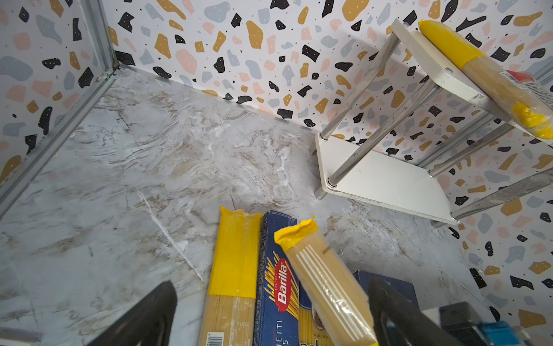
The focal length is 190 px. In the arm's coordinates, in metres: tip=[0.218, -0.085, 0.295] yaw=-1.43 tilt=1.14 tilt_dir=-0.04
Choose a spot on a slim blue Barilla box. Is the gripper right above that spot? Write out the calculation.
Slim blue Barilla box: pixel (278, 287)
Where the gripper would land: (209, 319)
Offset right in the picture ≈ 0.105 m
Offset up in the picture ≈ 0.045 m
Picture right, in the arm's axes = (cos(yaw), sin(yaw)) = (cos(-1.43), sin(-1.43)) = (0.140, -0.990)
Picture up, in the arm's axes = (-sin(yaw), cos(yaw)) = (0.990, 0.140)
Move = offset right · picture right + offset up · picture up = 0.105 · (0.140, -0.990) + 0.045 · (0.990, 0.140) = (0.059, -0.098) m
Target = tip + move = (0.218, -0.085) + (0.059, -0.098) = (0.277, -0.183) m
Distance to move = √(0.059² + (-0.098)²) = 0.114 m
Lined up (within 0.02 m)? 0.114 ≥ 0.02, so no
